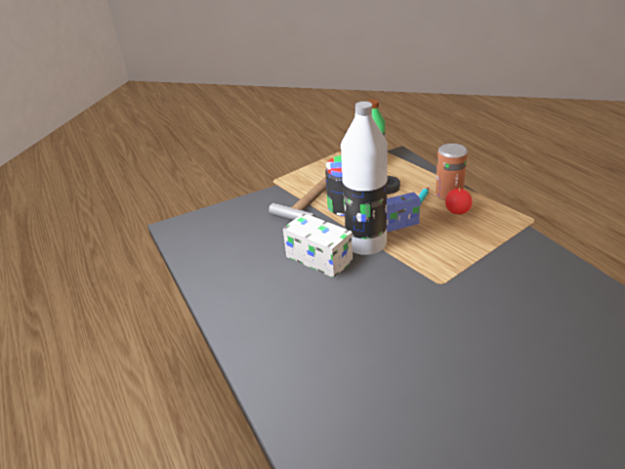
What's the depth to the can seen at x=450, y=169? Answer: About 1.234 metres.
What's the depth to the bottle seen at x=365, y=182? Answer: About 1.041 metres.
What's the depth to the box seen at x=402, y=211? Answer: About 1.183 metres.
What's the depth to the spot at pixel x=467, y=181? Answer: About 2.763 metres.
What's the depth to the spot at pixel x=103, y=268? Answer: About 2.380 metres.
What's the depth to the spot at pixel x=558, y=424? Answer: About 0.781 metres.
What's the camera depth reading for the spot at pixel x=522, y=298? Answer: About 1.000 metres.
